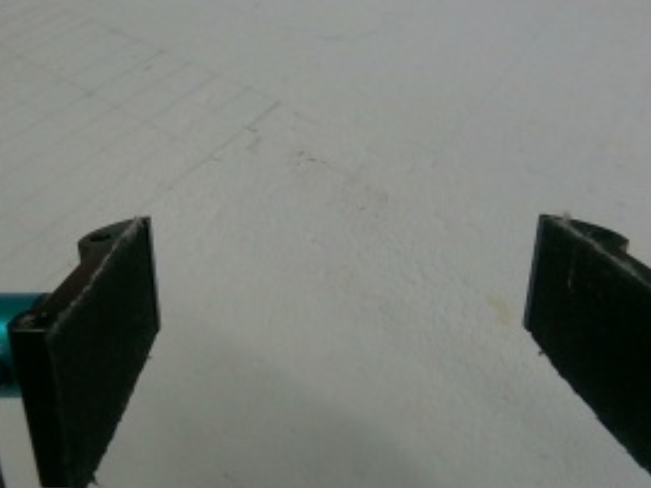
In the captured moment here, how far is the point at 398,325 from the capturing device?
16.9 cm

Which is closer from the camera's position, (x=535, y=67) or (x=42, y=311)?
(x=42, y=311)

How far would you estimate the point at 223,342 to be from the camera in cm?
16.1

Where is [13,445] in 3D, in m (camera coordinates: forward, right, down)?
(0.137, -0.084, 0.054)

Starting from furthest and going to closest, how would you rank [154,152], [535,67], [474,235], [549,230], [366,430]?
[535,67], [154,152], [474,235], [366,430], [549,230]

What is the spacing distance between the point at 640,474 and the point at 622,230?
9.0 cm

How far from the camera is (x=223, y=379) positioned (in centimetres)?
15.3

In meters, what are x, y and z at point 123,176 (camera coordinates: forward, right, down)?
(0.206, -0.081, -0.027)

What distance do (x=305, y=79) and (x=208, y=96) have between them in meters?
0.048

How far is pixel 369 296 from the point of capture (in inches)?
6.90

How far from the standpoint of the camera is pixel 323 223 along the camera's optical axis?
195 mm

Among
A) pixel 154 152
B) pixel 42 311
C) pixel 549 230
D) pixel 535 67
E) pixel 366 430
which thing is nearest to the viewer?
pixel 42 311

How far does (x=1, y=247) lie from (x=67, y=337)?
0.454 feet

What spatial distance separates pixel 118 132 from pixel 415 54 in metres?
0.155

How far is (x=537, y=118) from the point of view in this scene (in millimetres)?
244

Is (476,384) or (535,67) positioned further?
(535,67)

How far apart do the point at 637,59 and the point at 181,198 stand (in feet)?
0.800

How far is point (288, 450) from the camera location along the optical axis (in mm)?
142

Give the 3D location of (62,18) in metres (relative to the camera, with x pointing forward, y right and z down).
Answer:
(0.290, -0.152, -0.130)

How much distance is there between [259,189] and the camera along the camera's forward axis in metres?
0.206

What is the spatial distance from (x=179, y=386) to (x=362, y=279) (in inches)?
2.67

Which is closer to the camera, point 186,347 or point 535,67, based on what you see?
point 186,347

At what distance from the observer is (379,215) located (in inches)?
7.83
